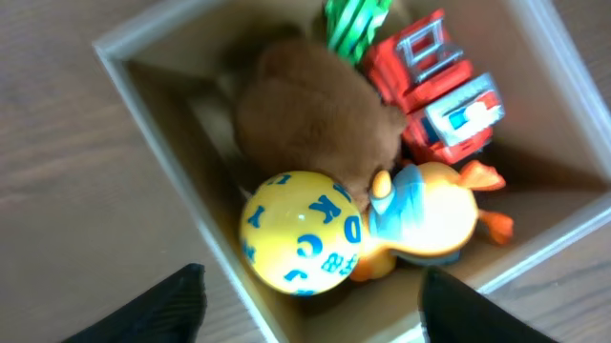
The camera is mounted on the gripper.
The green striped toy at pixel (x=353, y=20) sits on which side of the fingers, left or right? To center on the green striped toy at pixel (x=353, y=20), the arm must translate right.
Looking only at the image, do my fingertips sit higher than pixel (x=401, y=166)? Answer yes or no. No.
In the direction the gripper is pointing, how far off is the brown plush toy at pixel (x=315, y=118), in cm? The approach depth from the fingertips to the brown plush toy at pixel (x=315, y=118) is about 8.0cm.
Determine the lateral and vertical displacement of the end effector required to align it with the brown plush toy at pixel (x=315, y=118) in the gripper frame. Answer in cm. The sideways and vertical offset from the gripper's axis to the brown plush toy at pixel (x=315, y=118) is 0.4cm right and 2.8cm up.
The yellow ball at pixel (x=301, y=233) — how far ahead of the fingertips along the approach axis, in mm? The gripper's remaining advance to be level with the yellow ball at pixel (x=301, y=233) is 42mm.
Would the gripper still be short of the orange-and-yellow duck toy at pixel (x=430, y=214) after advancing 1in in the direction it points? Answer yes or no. Yes
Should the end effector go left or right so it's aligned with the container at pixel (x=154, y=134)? Horizontally, the container at pixel (x=154, y=134) is offset from the gripper to the left.
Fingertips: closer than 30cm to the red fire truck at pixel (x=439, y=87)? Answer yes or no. Yes
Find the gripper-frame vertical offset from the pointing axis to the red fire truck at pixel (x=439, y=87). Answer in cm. The gripper's vertical error to the red fire truck at pixel (x=439, y=87), expressed in its own frame, is 3.9cm up.
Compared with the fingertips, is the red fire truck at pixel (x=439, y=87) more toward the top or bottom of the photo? The red fire truck at pixel (x=439, y=87) is closer to the top edge than the fingertips.
